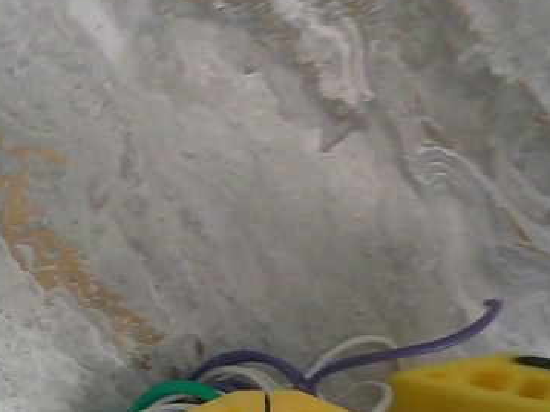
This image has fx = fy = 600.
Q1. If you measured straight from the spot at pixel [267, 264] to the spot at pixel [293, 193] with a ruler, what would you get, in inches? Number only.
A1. 0.8

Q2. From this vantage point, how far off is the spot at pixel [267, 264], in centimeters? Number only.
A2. 16.1

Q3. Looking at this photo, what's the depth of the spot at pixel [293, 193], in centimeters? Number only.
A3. 16.3

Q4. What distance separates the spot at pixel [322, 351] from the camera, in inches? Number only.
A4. 6.8

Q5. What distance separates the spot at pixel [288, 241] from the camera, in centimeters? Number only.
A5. 16.3

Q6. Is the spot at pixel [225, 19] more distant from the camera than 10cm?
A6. Yep

